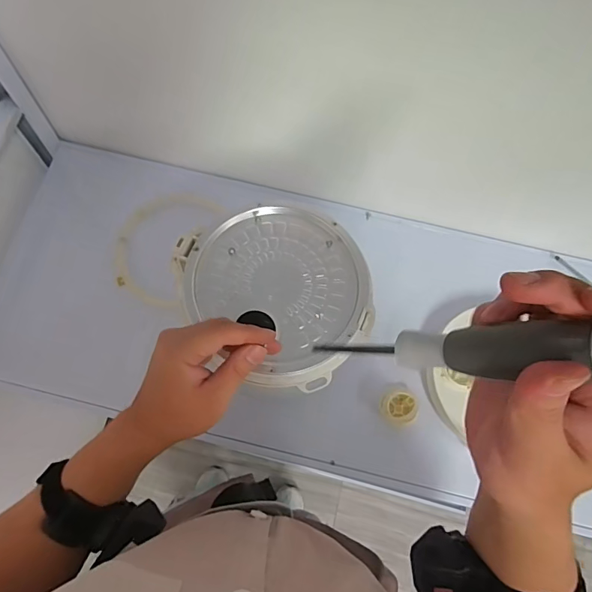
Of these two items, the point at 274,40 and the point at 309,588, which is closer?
the point at 309,588

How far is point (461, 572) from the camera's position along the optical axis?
287 millimetres

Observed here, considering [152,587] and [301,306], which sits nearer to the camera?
[152,587]

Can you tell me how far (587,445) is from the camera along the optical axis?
0.687 ft

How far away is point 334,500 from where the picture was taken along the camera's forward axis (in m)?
1.44

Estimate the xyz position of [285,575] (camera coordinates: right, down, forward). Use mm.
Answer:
(-8, 198, 297)

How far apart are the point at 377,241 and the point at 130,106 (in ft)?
1.44

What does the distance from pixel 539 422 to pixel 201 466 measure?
1.34 m

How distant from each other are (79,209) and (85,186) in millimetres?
43

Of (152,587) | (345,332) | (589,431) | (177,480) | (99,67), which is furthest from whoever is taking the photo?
(177,480)

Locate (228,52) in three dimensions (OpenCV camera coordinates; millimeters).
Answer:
(-102, -364, 649)

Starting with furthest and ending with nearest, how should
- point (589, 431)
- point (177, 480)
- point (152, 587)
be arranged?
point (177, 480), point (152, 587), point (589, 431)

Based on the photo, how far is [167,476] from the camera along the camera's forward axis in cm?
129.9

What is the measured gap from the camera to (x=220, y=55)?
0.65 m

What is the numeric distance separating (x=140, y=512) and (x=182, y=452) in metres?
1.04

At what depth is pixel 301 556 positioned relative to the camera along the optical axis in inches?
12.87

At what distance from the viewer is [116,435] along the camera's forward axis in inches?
13.46

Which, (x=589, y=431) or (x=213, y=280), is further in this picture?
(x=213, y=280)

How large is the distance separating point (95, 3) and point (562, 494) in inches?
27.62

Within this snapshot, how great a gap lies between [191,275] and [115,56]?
38.7 centimetres

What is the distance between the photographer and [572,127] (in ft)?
2.26

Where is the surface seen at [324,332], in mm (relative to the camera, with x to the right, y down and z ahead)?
(28, 38, 434)

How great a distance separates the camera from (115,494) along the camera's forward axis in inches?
13.43
